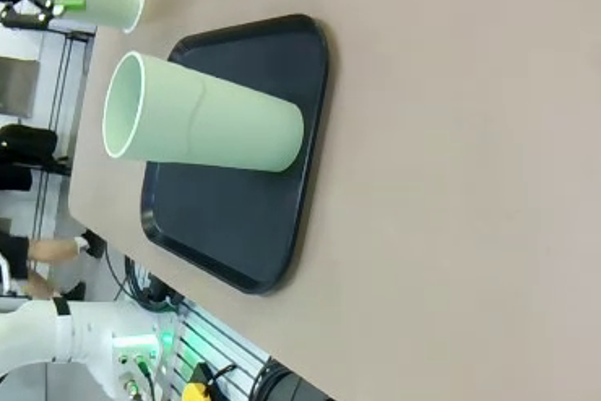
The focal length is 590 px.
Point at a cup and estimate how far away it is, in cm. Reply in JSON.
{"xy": [171, 112], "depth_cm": 43.1}
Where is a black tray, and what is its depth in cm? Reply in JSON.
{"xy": [228, 219], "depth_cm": 61.0}
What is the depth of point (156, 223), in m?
0.76
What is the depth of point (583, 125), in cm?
28.3
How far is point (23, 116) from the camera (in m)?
4.10
